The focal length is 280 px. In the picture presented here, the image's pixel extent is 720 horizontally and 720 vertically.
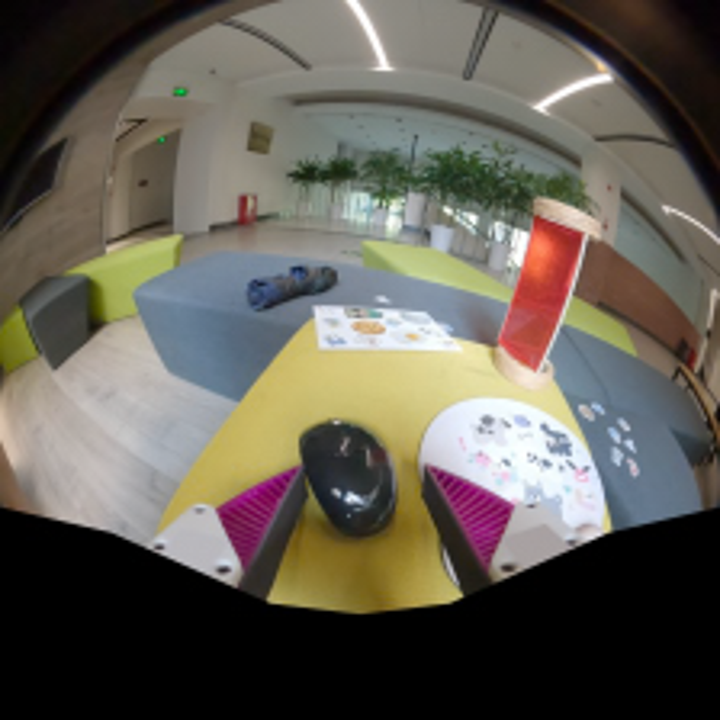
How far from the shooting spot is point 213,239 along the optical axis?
3429 millimetres

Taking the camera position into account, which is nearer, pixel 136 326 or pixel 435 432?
pixel 435 432

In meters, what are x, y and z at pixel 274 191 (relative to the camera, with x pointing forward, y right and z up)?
(5.144, -1.871, 3.670)

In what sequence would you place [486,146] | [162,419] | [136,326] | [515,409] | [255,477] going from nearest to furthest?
1. [255,477]
2. [515,409]
3. [162,419]
4. [136,326]
5. [486,146]

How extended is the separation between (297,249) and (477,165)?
2.669 metres

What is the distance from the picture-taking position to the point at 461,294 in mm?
808

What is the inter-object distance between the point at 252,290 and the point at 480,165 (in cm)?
386.5

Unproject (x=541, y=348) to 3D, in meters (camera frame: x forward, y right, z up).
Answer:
(0.320, 0.242, 0.014)

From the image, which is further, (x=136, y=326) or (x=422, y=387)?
(x=136, y=326)

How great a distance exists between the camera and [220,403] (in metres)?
0.813

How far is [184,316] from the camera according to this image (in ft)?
2.027

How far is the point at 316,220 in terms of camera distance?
5.561 metres

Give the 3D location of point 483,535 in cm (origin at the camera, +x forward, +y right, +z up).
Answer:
(8.0, 4.5, -6.4)

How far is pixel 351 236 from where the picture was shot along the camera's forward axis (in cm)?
417.9

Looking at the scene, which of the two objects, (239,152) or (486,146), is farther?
(486,146)

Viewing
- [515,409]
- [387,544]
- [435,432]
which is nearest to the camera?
[387,544]

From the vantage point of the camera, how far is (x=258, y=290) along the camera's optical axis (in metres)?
0.531

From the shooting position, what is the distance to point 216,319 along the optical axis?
585mm

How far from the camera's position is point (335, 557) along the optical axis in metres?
0.150

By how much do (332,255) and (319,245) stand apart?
1.622 ft

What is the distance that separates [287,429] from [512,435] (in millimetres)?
228

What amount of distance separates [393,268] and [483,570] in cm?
105.5

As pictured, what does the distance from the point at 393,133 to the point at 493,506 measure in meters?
7.371
